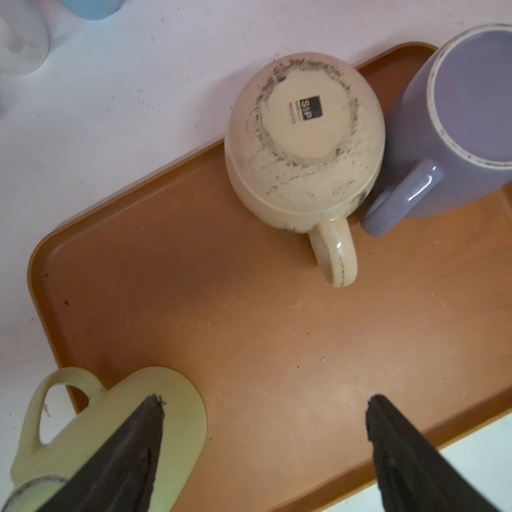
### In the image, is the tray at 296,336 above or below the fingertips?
Above

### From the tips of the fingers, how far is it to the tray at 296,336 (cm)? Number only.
13.5

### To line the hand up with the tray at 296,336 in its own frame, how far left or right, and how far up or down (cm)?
2.6 to the right, 7.1 down

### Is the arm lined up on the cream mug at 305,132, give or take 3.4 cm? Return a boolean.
False

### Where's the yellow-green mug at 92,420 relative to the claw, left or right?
left

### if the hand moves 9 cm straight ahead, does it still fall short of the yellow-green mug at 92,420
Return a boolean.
False

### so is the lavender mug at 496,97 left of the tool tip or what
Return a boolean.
False

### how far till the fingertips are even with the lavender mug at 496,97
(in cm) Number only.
10.4

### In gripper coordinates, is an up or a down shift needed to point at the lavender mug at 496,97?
up

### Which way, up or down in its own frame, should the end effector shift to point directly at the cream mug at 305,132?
up

